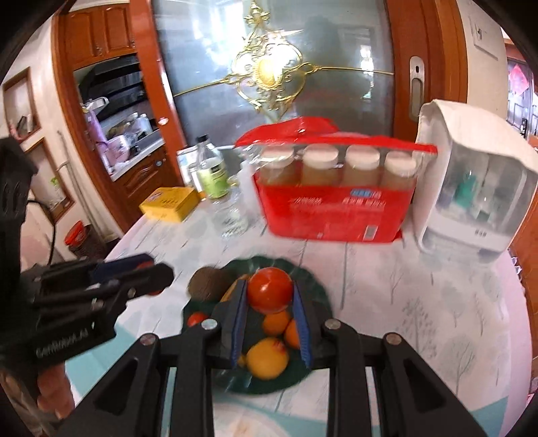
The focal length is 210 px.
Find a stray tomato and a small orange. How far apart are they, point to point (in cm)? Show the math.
Stray tomato: at (269, 291), depth ≈ 10.4 cm
Small orange: at (275, 323), depth ≈ 26.7 cm
Offset in the image plane ≈ 9.8 cm
Depth offset = 26.7 - 10.4 = 16.3 cm
Straight-line distance = sqrt(offset in the image plane^2 + depth offset^2) = sqrt(9.8^2 + 16.3^2) = 19.0 cm
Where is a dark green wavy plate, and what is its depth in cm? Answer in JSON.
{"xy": [238, 380], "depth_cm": 23.3}
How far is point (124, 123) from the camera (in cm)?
121.3
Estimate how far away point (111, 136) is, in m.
1.197
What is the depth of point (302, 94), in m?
0.406
